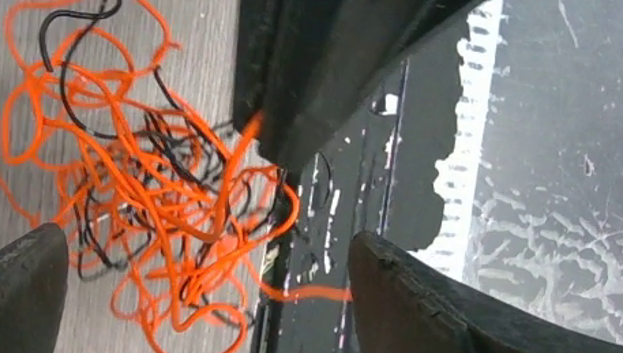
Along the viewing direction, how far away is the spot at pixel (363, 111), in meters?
about 0.363 m

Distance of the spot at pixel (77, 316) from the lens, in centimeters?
about 29.4 cm

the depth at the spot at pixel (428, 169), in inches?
about 15.2 in

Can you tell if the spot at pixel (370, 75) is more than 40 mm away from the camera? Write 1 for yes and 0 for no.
1

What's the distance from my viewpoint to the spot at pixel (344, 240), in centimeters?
about 36.5 cm

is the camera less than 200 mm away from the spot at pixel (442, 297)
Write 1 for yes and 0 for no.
1

